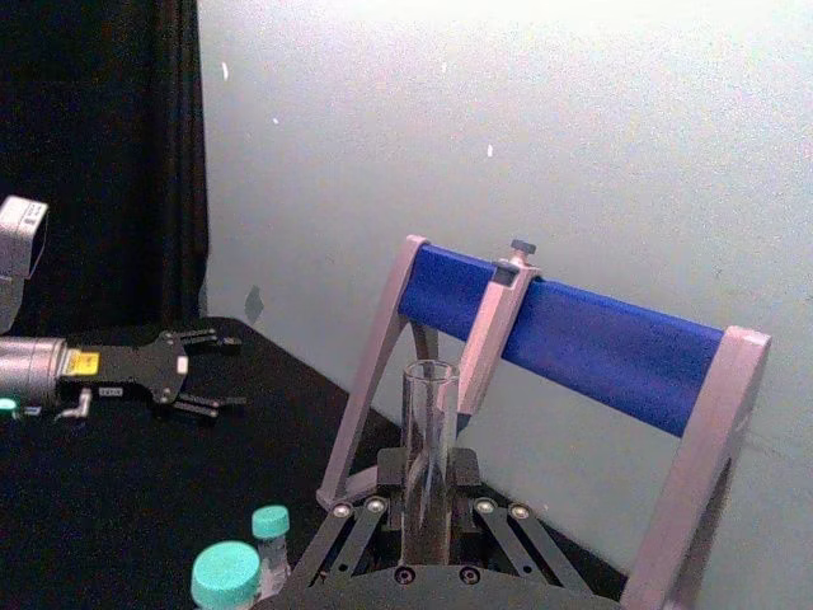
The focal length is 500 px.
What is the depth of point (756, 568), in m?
0.387
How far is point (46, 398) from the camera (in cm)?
40.2
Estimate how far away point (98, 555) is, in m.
0.406
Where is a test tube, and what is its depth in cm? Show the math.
Pixel: (430, 488)
Opposite edges: (406, 461), (452, 462)
Apparent size = sqrt((452 - 406)**2 + (462 - 461)**2) = 46 px
Actual size ~ 1.3 cm
Depth = focal length * actual size / apparent size = 500 * 1.3 / 46 = 14.1 cm
